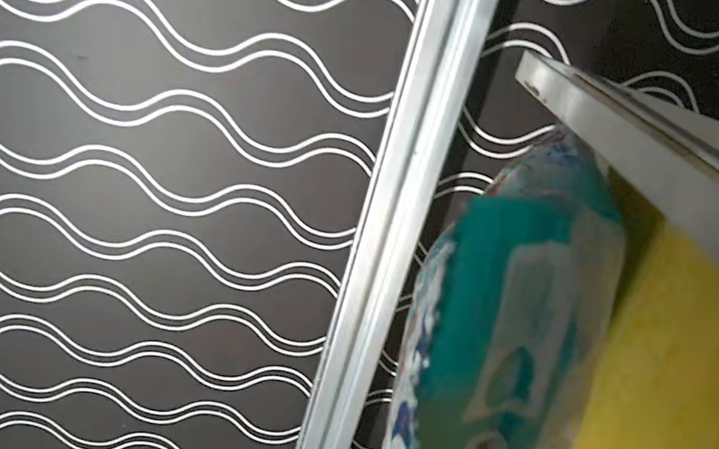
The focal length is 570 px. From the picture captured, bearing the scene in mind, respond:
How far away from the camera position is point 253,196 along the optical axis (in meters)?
0.334

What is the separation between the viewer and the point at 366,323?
0.327 metres

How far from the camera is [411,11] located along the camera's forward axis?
0.280 meters

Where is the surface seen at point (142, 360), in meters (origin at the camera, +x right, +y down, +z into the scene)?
(-0.141, 0.084, 0.397)

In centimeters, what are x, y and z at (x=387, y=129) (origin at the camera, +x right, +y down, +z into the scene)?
(1.5, -4.5, 28.7)

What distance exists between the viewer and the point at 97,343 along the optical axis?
0.390m

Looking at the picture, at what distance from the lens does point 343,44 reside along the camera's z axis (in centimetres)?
29.1

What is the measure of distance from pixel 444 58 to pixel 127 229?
0.208 meters

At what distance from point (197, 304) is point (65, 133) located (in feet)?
0.390

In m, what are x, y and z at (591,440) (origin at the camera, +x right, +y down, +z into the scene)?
(0.073, 0.063, 0.171)

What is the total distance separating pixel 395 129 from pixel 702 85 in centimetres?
17.2

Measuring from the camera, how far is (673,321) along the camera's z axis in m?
0.144

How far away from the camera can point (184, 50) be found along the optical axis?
296 mm

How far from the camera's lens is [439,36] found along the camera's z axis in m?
0.250

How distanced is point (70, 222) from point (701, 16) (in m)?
0.361

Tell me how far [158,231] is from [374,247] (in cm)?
13.0

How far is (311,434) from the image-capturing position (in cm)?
36.1

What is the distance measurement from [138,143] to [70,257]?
0.087 meters
